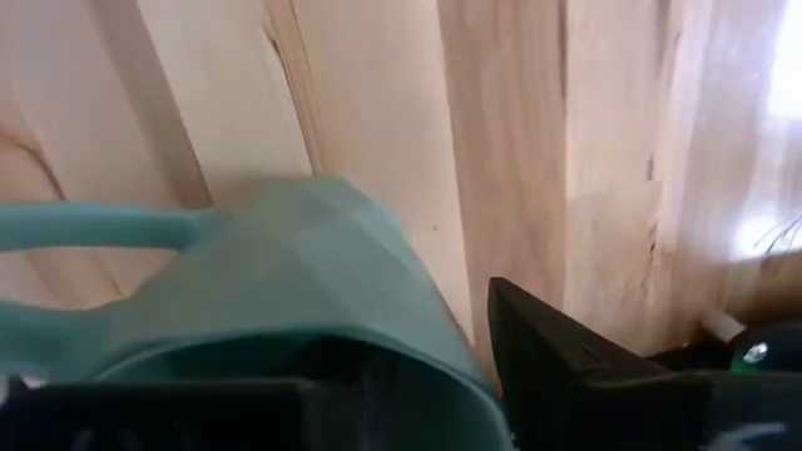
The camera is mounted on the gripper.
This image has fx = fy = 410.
Operator: L/R offset to the handle near (40, 224) from the tips? Roughly is fine. Reply in plain English.
Robot: Laterally, the handle near (40, 224) lies away from the gripper tips by 13 cm left.
Operator: For the gripper to line up with the handle near (40, 224), what vertical move in the tool frame is needed? Roughly is fine. Reply in plain English.
Robot: The TCP, moving up or down in the tool frame to center on the handle near (40, 224), needs to go 1 cm up.
Operator: From the fingertips, how far forward (along the gripper axis) is the handle near (40, 224)? Roughly is fine. Reply in plain English.
Robot: Along the tool axis, the handle near (40, 224) sits beyond the tool tip by 3 cm.
